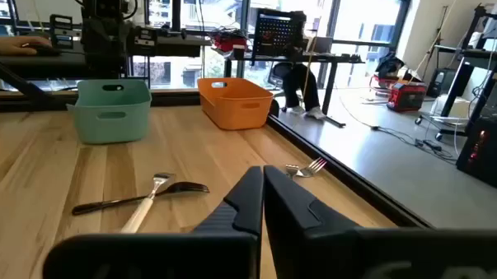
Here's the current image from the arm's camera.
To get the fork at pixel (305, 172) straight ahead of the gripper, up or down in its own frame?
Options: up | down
down
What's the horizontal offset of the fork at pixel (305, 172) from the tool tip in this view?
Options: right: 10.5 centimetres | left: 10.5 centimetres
right: 10.5 centimetres
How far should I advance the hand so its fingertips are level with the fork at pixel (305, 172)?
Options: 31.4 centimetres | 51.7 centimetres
31.4 centimetres
